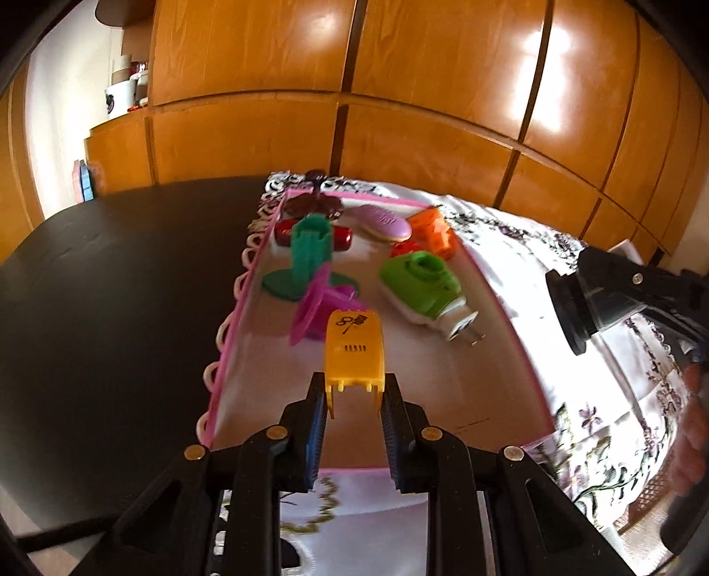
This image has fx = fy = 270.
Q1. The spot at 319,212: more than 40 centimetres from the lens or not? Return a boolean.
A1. False

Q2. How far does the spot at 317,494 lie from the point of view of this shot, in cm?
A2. Roughly 11.2 centimetres.

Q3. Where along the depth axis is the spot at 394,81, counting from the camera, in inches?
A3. Around 13.8 inches.

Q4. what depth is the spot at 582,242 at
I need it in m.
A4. Estimated at 0.530 metres.

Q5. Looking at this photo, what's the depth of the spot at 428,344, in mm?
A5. Its depth is about 192 millimetres.

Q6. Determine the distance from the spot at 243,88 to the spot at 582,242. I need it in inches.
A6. 34.2 inches

